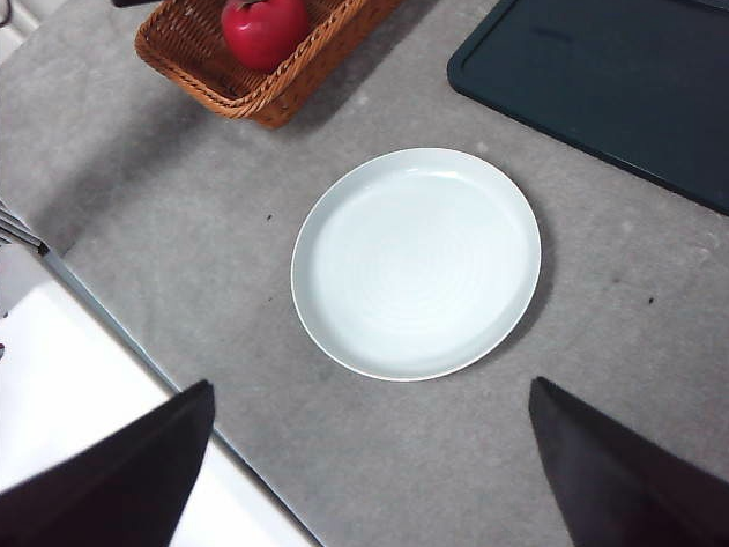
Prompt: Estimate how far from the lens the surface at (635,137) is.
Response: Looks like 37.6 cm.

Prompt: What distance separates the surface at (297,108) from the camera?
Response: About 48.7 cm from the camera.

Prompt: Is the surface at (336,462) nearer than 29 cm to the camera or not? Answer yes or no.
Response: No

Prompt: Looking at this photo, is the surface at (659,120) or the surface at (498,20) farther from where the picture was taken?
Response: The surface at (498,20) is deeper.

